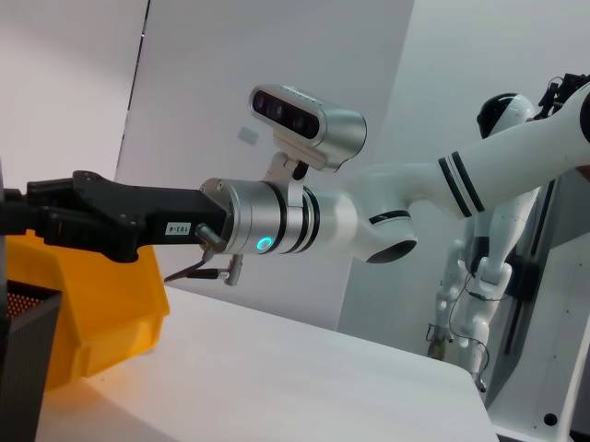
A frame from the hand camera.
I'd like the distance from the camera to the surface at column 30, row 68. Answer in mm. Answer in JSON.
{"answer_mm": 655}
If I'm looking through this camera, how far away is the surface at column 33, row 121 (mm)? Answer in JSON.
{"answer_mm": 681}
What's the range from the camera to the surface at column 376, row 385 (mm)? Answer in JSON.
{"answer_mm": 651}
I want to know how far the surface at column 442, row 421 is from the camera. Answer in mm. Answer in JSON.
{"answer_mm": 590}
